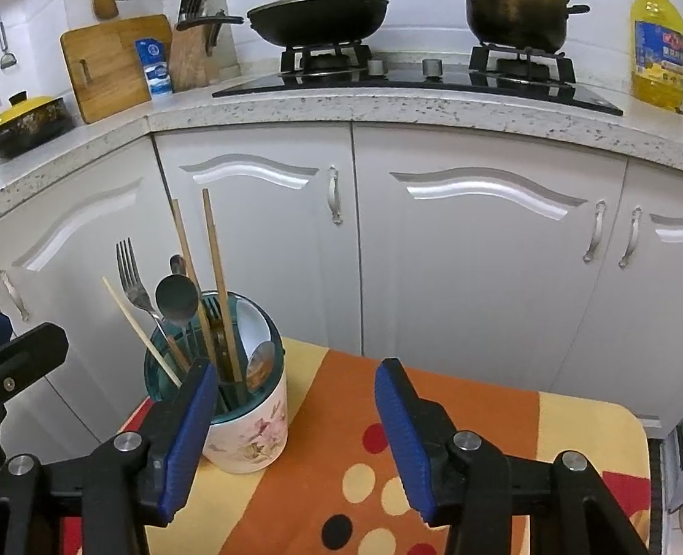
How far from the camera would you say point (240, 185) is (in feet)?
2.325

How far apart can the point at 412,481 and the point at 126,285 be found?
0.294m

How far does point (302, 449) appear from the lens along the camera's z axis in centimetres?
35.1

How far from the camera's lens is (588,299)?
573 millimetres

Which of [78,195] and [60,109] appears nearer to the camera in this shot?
[78,195]

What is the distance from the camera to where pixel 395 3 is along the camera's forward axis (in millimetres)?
860

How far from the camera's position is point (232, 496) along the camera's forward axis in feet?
1.005

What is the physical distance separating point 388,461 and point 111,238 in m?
0.659

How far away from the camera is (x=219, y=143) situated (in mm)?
664

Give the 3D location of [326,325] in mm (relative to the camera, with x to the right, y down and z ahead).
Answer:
(-34, 108, 857)

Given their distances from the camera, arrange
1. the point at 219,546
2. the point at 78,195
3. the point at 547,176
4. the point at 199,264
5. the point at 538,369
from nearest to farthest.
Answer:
the point at 219,546 < the point at 547,176 < the point at 78,195 < the point at 538,369 < the point at 199,264

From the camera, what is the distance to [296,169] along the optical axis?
646mm

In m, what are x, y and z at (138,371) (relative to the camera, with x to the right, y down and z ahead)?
(-0.478, 0.229, 0.793)

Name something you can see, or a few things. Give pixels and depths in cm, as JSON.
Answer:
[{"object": "fork", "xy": [127, 266], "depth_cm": 28.9}, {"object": "white soup spoon", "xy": [250, 327], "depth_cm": 32.4}, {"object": "white flowered cup", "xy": [250, 431], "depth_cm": 27.5}, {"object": "metal spoon", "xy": [177, 296], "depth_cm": 30.7}]

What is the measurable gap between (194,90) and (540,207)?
0.890 metres

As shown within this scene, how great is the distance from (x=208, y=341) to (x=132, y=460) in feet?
0.905

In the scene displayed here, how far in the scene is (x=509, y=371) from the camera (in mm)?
731

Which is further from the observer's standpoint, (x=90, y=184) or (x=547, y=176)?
(x=90, y=184)
